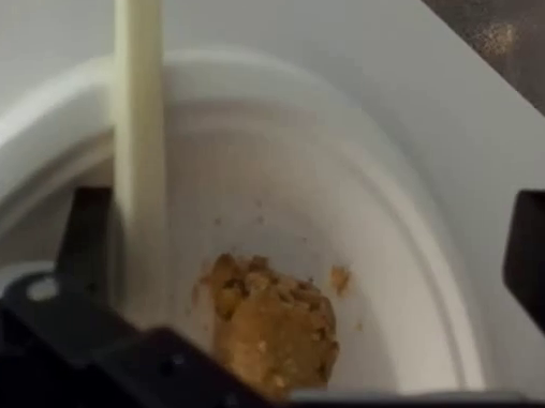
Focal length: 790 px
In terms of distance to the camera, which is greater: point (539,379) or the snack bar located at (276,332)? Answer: Point (539,379).
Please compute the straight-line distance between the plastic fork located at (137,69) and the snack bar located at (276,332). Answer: 2.6 inches.
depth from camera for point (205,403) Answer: 3.5 inches.
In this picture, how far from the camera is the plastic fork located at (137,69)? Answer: 6.2 inches.
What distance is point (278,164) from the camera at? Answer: 7.7 inches.
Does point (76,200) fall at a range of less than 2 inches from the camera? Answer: No.
